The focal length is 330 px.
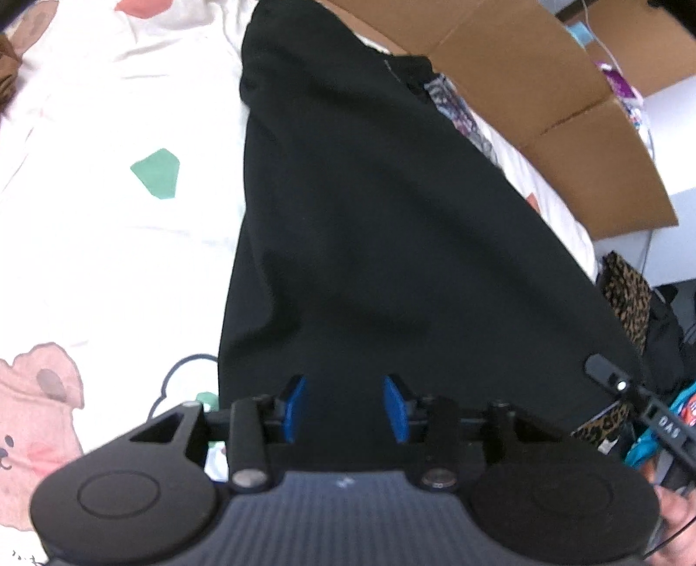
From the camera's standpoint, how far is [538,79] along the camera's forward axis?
296 millimetres

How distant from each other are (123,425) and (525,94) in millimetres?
601

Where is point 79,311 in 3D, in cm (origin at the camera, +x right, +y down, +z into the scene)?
(-22.8, 1.0, 19.8)

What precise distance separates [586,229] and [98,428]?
0.737 meters

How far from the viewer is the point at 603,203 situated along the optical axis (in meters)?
0.378

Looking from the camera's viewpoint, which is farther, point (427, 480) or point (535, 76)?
point (535, 76)

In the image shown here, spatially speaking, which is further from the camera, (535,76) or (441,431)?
(535,76)

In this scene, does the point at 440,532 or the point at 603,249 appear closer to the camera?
the point at 440,532

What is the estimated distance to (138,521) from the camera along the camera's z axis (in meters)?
0.035

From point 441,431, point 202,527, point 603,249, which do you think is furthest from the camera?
point 603,249

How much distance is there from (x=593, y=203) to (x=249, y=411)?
1.863 feet

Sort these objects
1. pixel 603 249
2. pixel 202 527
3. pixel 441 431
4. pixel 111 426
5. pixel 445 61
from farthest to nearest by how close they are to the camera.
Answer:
1. pixel 603 249
2. pixel 445 61
3. pixel 111 426
4. pixel 441 431
5. pixel 202 527

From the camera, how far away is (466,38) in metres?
0.308

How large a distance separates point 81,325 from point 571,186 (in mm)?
657

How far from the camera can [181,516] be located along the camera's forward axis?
0.130 ft

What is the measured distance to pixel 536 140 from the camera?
379mm

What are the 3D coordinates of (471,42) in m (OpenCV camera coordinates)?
(0.171, -0.358, 0.308)

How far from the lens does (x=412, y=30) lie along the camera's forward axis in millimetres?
334

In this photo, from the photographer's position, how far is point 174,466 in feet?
0.174

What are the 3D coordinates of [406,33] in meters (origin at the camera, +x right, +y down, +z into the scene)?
(0.087, -0.395, 0.344)

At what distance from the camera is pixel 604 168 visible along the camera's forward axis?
1.065 ft

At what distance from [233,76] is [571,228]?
1.851 ft

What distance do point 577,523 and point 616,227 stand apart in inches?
22.77
